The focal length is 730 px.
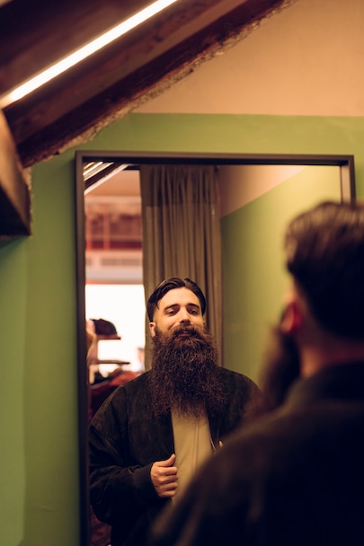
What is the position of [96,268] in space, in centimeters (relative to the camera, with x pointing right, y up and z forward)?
(-26, 2, 223)

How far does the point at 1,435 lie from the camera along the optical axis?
2045mm

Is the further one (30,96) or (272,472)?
(30,96)

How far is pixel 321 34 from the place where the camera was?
235cm

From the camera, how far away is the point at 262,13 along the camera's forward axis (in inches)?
90.3

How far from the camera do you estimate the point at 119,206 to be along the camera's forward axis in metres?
2.30

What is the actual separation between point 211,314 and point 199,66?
763 mm

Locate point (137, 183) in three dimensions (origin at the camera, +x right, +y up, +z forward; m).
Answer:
(-0.13, 0.26, 2.17)

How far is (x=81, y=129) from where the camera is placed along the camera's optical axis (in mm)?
2152

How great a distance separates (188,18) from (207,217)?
578 millimetres

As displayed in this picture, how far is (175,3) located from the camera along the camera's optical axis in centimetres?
176

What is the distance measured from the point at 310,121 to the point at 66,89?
0.88 metres

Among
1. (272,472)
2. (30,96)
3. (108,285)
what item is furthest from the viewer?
(108,285)

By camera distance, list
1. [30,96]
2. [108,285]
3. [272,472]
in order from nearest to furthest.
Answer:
[272,472] → [30,96] → [108,285]

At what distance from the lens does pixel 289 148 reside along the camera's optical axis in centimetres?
228

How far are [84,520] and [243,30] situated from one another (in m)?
1.52

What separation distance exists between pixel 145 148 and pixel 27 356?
70 centimetres

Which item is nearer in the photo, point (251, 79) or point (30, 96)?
point (30, 96)

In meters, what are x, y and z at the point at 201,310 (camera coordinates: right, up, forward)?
(0.06, -0.11, 2.15)

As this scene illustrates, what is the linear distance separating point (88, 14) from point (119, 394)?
3.53ft

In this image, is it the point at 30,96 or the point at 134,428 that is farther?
the point at 134,428

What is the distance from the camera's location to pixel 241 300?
2.19 metres

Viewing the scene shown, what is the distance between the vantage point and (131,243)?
2291 millimetres
